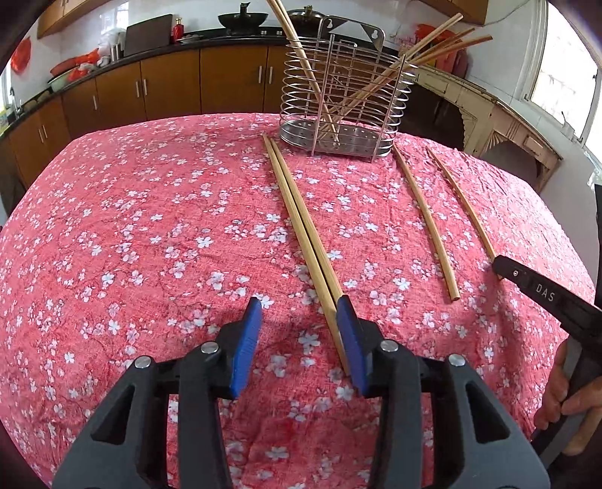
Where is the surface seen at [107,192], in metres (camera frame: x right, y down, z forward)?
(-0.193, -0.052, 0.169)

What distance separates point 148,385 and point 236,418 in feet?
0.169

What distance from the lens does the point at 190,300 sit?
0.395ft

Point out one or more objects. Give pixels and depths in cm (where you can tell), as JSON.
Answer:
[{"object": "single chopstick", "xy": [430, 222], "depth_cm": 18.9}, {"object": "wire utensil holder", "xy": [344, 102]}, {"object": "red flowered cloth", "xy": [151, 226], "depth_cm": 15.0}]

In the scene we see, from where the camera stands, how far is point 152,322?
107mm

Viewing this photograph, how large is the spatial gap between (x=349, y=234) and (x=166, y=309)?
0.443ft

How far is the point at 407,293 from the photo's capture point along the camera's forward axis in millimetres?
143

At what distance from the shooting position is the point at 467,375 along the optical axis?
0.054 m

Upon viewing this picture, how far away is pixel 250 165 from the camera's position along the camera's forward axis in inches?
8.46

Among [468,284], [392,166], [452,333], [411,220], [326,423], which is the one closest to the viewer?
[326,423]

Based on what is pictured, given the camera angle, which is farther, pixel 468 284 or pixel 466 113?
pixel 466 113

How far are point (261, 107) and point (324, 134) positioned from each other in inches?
45.42

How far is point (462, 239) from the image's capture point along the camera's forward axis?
0.190m

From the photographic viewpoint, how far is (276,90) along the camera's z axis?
1.078 m

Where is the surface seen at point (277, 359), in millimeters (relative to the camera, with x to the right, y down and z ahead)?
(-11, 58, 108)

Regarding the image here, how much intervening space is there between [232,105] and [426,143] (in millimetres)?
1151

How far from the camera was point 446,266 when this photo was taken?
15.7 centimetres

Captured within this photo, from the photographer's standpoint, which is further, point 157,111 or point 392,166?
point 157,111
